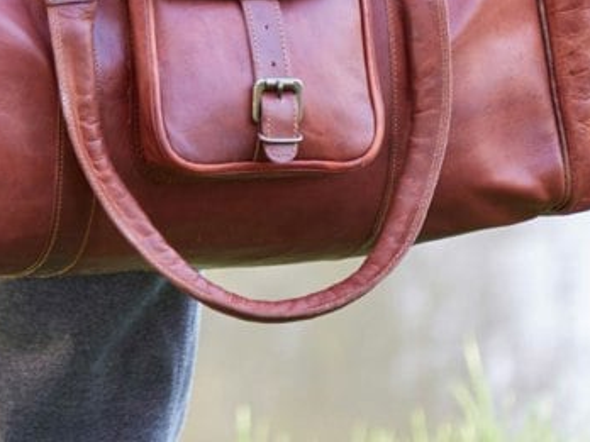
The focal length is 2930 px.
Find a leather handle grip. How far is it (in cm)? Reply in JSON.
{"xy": [400, 195], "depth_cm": 172.0}
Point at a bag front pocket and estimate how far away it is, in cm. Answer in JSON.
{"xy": [251, 49], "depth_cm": 169.7}
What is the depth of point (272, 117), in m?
1.683
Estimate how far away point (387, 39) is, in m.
1.749
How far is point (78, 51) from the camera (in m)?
1.663
